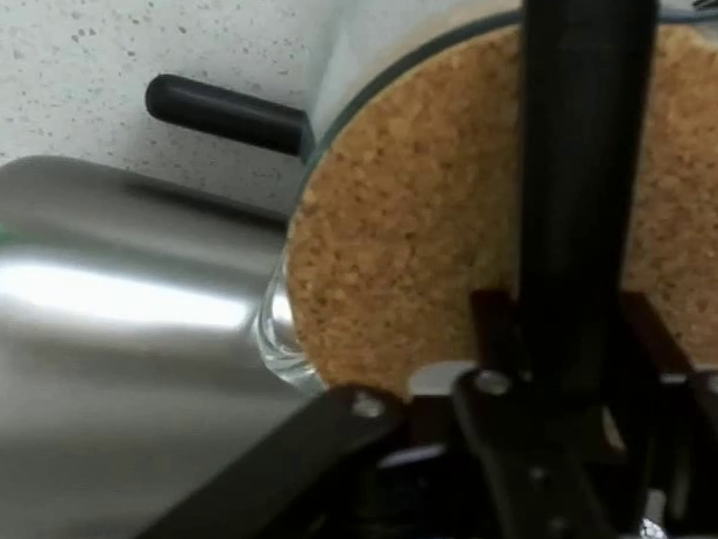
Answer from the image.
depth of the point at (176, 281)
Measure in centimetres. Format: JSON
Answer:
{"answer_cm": 32.0}
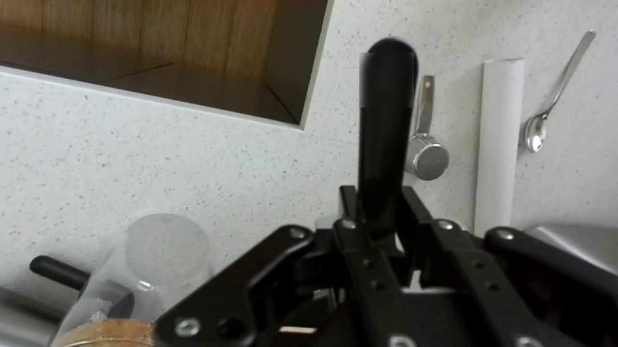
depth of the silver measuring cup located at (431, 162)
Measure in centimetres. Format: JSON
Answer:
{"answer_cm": 40.0}
